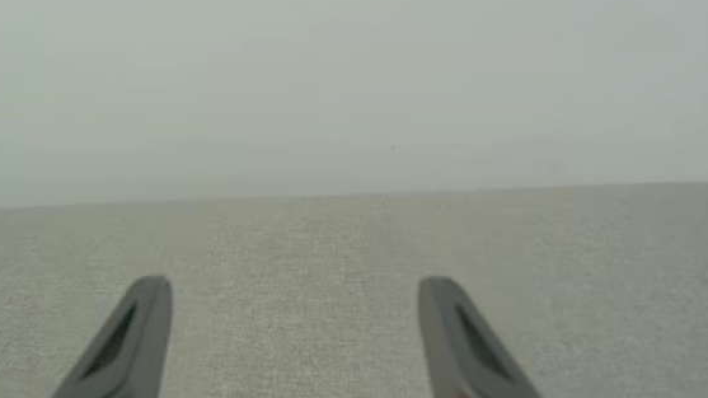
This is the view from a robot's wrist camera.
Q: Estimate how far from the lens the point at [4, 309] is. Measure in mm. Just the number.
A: 375
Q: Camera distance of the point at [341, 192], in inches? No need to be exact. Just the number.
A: 27
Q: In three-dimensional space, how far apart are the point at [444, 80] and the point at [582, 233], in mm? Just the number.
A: 248
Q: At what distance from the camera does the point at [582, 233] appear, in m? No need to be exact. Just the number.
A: 0.44
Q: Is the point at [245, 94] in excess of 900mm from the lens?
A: no
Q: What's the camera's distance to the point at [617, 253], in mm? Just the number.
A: 415
